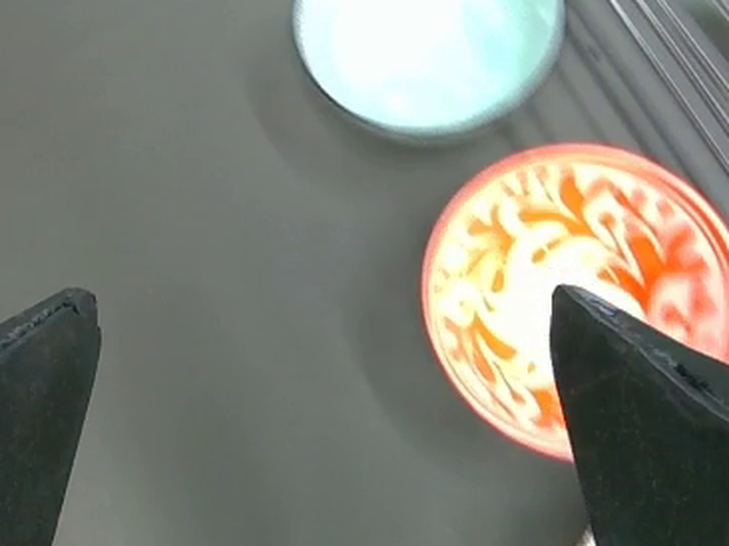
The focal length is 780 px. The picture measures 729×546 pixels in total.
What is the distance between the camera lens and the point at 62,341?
0.420 feet

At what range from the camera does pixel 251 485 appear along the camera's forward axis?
1.120 ft

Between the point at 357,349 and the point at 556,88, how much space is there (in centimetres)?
15.5

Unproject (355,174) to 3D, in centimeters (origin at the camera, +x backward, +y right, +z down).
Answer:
(-37.0, -0.5, -4.7)

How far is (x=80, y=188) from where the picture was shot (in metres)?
0.385

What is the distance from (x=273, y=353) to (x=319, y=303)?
0.030m

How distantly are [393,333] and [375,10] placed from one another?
152 millimetres

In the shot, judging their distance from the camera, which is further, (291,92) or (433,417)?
(291,92)

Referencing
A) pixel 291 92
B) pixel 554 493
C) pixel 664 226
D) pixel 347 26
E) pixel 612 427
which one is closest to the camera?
pixel 612 427

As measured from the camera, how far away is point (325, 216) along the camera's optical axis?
36.6 cm

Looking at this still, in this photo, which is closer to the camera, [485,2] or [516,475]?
[516,475]

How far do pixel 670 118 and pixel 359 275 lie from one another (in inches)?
6.28

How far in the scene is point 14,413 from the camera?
10.9 centimetres

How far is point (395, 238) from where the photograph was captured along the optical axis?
0.360m

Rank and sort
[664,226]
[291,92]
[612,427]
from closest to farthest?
[612,427]
[664,226]
[291,92]

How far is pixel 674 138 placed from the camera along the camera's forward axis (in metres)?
0.357

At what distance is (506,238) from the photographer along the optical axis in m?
0.327

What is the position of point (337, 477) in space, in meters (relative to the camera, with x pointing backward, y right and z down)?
(-0.338, -0.012, 0.086)

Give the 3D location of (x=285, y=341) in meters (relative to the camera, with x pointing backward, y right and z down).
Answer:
(-0.355, -0.036, 0.031)

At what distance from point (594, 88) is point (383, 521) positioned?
21.7 cm

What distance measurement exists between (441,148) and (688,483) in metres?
0.284

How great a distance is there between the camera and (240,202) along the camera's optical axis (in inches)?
14.68
